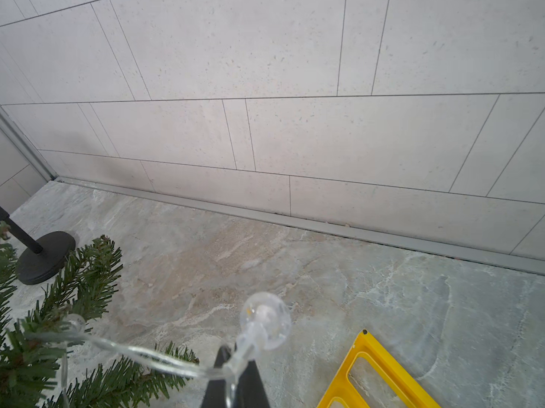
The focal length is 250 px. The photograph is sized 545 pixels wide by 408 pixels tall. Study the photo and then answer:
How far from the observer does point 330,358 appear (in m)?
0.309

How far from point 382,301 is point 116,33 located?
0.506 metres

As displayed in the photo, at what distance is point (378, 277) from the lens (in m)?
0.375

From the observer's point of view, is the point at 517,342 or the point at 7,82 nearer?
the point at 517,342

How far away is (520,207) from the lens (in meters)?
0.360

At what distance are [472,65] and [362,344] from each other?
0.291 m

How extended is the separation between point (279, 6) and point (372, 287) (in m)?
0.340

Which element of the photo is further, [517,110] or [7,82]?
[7,82]

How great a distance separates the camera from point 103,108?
440mm

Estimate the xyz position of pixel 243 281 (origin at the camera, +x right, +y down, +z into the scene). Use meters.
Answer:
(-0.047, 0.114, 0.384)

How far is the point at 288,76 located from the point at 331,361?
327 millimetres

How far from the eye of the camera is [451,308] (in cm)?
34.3

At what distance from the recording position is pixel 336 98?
12.85 inches

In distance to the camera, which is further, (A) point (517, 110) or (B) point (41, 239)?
(B) point (41, 239)

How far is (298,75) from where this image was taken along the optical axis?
318mm

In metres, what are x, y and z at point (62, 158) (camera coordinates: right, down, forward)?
(-0.575, -0.118, 0.605)

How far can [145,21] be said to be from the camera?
1.036ft

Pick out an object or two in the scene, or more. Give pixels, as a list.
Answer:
- clear round bulb [265, 320]
- string lights [157, 358]
